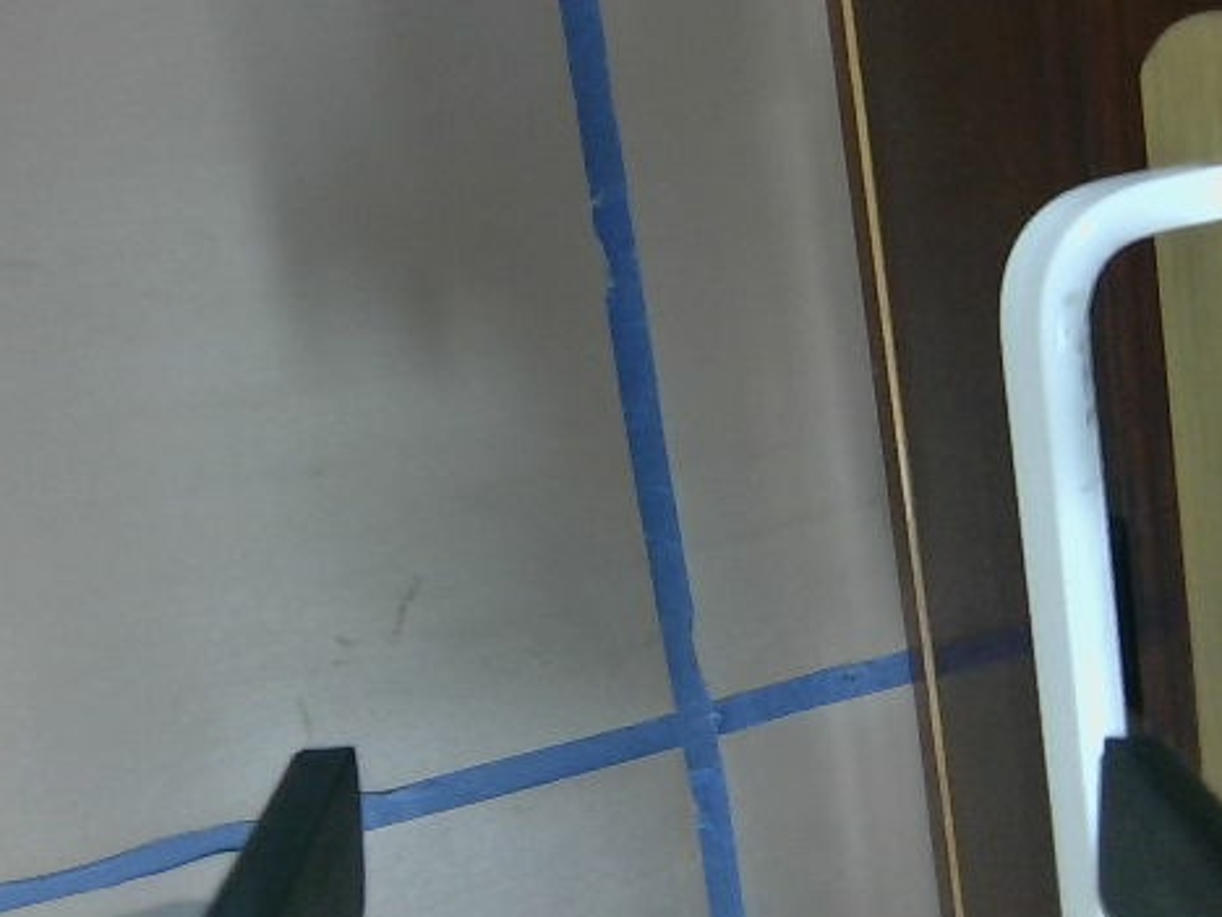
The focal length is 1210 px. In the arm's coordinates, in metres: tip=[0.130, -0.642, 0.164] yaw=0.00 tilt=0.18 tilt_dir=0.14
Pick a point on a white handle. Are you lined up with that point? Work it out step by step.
White handle: at (1058, 257)
Where the gripper would land: (570, 500)
Gap right in the picture ~ 0.051 m
Gap up in the picture ~ 0.066 m
Picture right, in the arm's axes = (cos(yaw), sin(yaw)) = (cos(0.00), sin(0.00)) = (1.000, 0.000)
Picture up, in the arm's axes = (-sin(yaw), cos(yaw)) = (0.000, 1.000)
Move = gap right * picture right + gap up * picture up = 0.051 * (1.000, 0.000) + 0.066 * (0.000, 1.000) = (0.051, 0.066) m
Goal = tip + move = (0.130, -0.642) + (0.051, 0.066) = (0.181, -0.576) m
Distance to move = sqrt(0.051**2 + 0.066**2) = 0.083 m
Lined up (within 0.02 m)? 0.083 >= 0.02, so no
